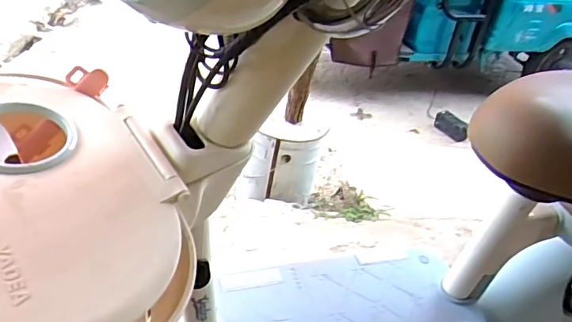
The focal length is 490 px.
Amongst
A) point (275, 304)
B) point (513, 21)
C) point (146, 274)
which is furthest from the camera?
point (513, 21)

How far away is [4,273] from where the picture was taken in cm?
31.9

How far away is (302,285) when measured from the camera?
820mm

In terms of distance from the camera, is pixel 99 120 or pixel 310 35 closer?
pixel 310 35

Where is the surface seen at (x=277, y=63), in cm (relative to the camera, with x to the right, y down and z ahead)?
(-0.7, -8.4, 42.2)

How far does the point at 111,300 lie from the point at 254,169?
130.6cm

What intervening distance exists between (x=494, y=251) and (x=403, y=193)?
3.239 feet

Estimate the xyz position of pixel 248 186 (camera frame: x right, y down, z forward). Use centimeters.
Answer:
(-12.8, 8.8, 168.2)

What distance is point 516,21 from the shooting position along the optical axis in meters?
2.44

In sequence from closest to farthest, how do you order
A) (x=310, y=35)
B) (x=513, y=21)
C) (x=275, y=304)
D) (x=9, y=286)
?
(x=9, y=286) → (x=310, y=35) → (x=275, y=304) → (x=513, y=21)

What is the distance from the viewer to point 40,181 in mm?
382

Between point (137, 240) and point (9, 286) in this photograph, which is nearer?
point (9, 286)

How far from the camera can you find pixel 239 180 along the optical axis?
5.605ft

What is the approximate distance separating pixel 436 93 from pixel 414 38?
14.61 inches

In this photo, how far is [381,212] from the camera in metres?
1.58

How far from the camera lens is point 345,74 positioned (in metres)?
2.81

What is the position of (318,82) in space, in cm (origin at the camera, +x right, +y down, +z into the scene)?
(18.7, -44.5, 280.9)

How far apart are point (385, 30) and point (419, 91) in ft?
1.73

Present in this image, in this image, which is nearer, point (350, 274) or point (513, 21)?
point (350, 274)

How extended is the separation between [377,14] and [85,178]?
25.9cm

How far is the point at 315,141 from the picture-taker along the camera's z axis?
1.58 meters

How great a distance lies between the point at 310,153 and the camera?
1.60m

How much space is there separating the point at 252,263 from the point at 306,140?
44.3 centimetres
